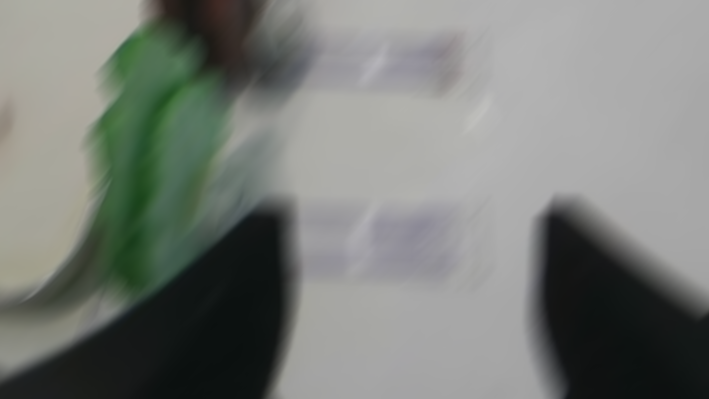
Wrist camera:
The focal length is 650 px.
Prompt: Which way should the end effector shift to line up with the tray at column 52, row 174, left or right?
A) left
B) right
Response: A

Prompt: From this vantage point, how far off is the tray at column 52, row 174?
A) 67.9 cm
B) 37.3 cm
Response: B

